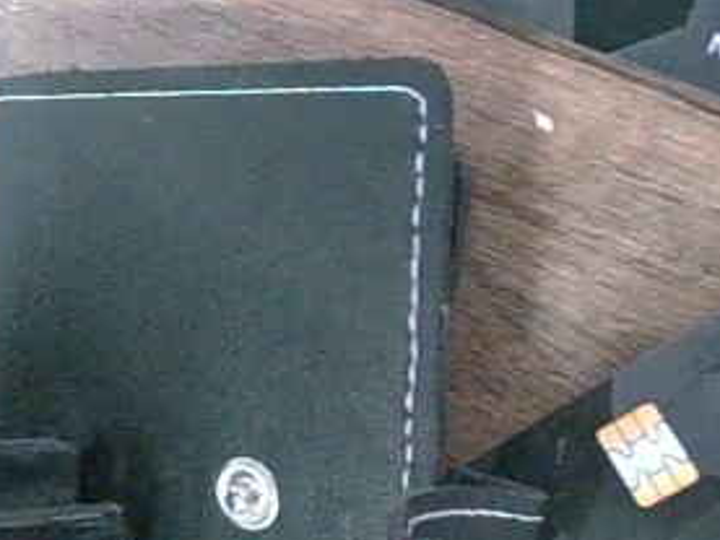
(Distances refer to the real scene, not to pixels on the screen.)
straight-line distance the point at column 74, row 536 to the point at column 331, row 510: 0.03 meters.
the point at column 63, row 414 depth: 0.14 meters.
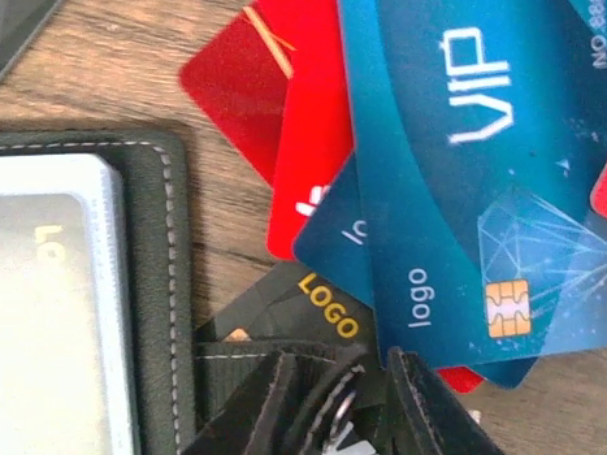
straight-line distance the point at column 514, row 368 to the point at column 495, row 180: 0.04 meters.
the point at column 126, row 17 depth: 0.09 meters.
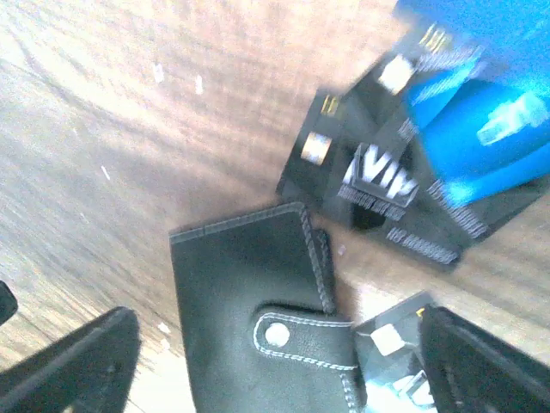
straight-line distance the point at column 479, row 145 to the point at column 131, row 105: 0.17 meters.
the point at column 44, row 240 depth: 0.20 meters.
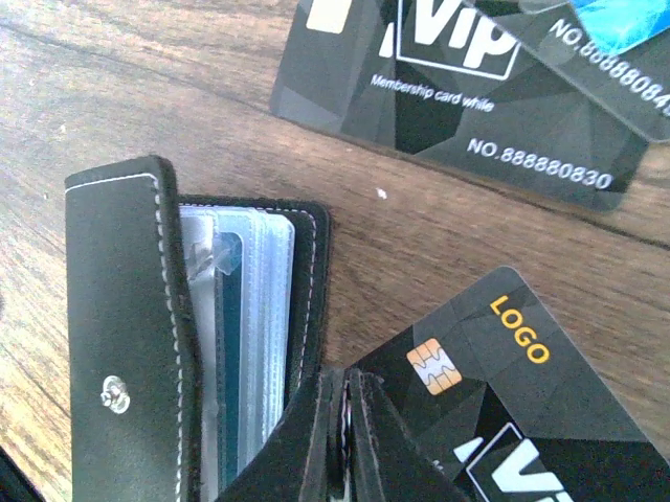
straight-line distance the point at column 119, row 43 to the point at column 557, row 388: 0.17 meters.
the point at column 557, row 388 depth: 0.08 meters.
